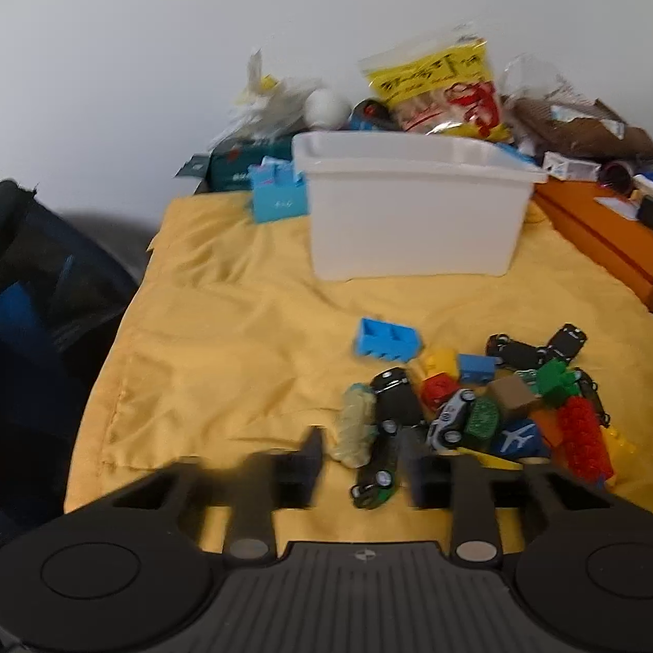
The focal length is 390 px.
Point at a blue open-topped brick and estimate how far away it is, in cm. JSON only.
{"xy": [388, 339], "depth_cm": 31.7}
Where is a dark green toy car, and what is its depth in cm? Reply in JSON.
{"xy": [377, 472], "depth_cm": 22.3}
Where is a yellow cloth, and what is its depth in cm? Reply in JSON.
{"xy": [217, 343], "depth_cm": 32.3}
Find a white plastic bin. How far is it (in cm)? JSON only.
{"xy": [414, 213], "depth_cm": 37.8}
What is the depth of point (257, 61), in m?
0.46
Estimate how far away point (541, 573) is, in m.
0.05
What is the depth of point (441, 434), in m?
0.24
